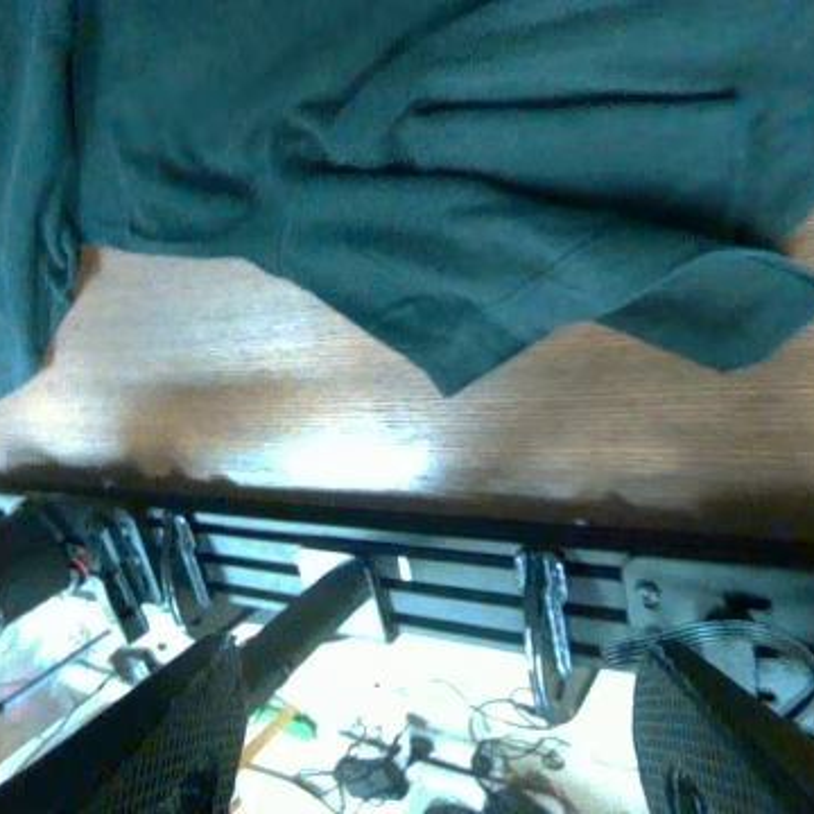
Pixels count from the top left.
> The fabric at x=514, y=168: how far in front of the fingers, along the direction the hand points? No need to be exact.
about 21 centimetres
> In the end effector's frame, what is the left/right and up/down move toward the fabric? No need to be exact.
right: 3 centimetres and up: 4 centimetres
